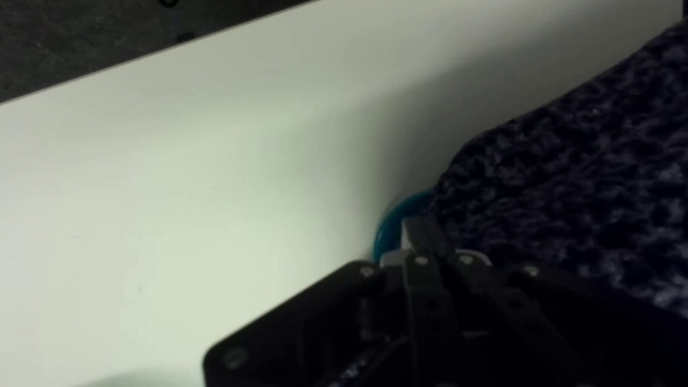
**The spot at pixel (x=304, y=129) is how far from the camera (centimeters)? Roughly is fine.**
27 cm.

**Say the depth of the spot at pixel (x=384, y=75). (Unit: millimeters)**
260 mm.

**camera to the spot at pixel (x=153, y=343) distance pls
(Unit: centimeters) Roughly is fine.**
32 cm.

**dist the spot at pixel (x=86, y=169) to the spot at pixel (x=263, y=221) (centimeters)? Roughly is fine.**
13 cm.

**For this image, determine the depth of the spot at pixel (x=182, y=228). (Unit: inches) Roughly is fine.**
11 in.

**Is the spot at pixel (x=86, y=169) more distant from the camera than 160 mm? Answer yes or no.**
Yes.

